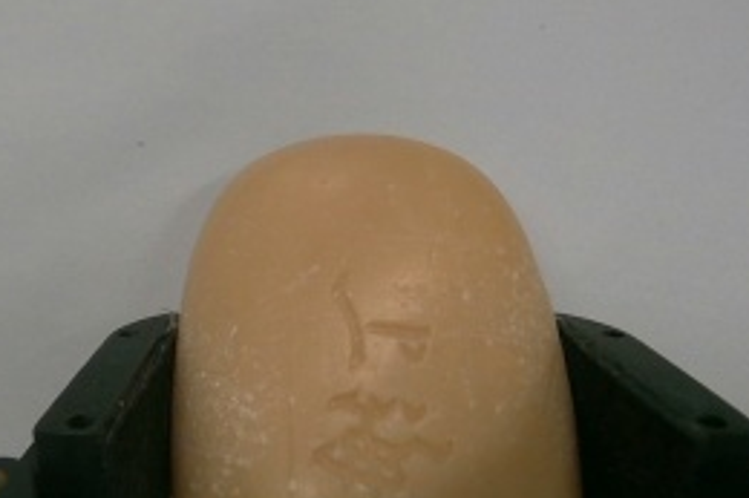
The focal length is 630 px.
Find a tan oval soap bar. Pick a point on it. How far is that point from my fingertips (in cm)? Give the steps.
Where the fingertips would meet: at (353, 358), depth ≈ 11.2 cm
Tan oval soap bar: at (378, 490), depth ≈ 6.8 cm
Ahead = object depth - fingertip depth = 6.8 - 11.2 = -4.4 cm
Right of the fingertips ≈ -0.1 cm
Down from the fingertips ≈ 1.2 cm
Total distance = sqrt(ahead^2 + right^2 + down^2) = sqrt((-4.4)^2 + (-0.1)^2 + 1.2^2) = 4.6 cm
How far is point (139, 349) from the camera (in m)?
0.083
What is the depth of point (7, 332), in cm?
11.2
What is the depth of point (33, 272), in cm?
11.6
